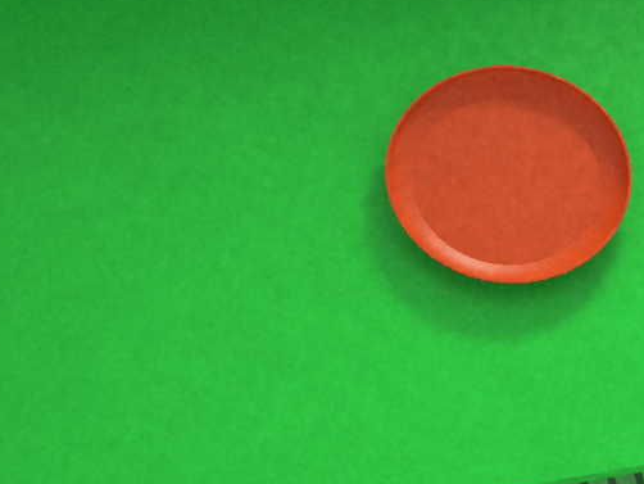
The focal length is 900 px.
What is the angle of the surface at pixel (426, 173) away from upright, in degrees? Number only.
90

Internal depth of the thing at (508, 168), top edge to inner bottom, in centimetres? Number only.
2.1

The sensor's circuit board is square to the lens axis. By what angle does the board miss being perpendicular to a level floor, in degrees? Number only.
65

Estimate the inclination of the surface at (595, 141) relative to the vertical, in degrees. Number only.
65

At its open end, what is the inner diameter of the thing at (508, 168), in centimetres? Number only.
23.4

